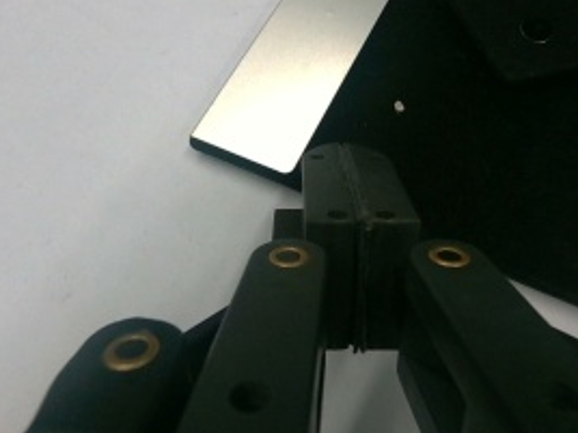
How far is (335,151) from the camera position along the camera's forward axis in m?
0.10

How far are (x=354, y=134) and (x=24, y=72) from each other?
102 millimetres

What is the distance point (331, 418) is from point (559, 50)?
3.99 inches

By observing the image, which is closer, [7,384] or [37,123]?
[7,384]

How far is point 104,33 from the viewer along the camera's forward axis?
0.14m

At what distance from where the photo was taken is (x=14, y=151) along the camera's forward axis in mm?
130

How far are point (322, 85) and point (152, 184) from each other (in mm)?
51

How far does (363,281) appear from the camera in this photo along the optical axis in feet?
0.26

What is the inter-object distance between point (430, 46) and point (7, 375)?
127 mm

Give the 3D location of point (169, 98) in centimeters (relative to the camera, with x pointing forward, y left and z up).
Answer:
(13.1, 3.3, 3.3)

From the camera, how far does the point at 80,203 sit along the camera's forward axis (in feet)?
0.40

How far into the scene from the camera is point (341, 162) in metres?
0.10

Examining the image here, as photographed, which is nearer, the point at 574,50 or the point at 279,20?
the point at 574,50

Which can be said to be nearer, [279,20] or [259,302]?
[259,302]

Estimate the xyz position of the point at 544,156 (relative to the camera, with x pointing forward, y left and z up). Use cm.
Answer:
(10.0, -5.7, 1.3)

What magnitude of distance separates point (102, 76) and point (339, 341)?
0.10 m

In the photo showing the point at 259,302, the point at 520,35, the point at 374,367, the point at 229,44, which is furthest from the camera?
the point at 229,44

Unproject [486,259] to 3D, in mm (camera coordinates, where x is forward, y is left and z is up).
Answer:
(72, -31, -7)

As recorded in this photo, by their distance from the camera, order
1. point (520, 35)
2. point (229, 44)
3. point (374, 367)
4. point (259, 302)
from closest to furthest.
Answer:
point (259, 302) < point (374, 367) < point (520, 35) < point (229, 44)

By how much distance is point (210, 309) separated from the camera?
0.349 feet

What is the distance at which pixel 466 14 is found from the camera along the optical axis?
0.12 meters

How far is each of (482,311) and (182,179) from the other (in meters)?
0.08

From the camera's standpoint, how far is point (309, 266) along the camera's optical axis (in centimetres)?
7.2
